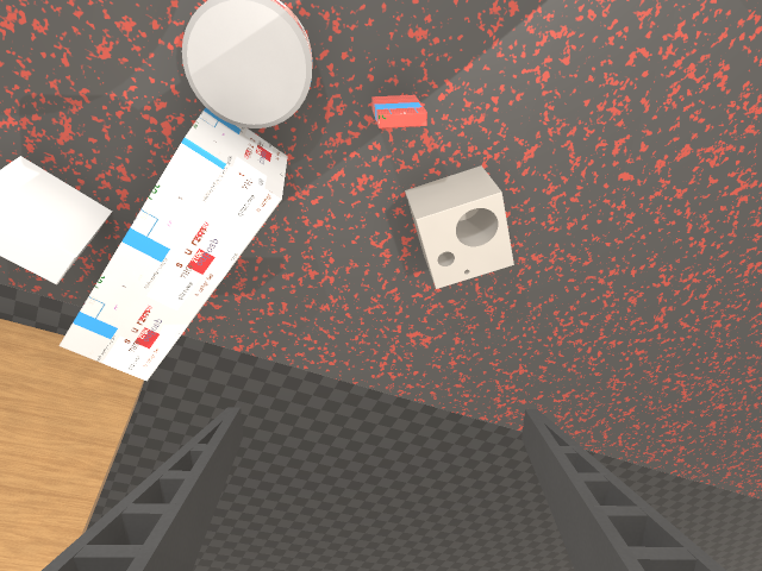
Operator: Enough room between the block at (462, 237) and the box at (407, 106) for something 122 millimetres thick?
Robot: no
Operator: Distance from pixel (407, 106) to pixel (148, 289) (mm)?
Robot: 230 millimetres
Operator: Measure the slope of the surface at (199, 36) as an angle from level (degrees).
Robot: 0°
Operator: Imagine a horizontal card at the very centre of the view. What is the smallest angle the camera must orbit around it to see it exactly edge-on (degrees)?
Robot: 55°
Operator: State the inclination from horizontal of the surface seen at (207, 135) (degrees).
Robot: 90°
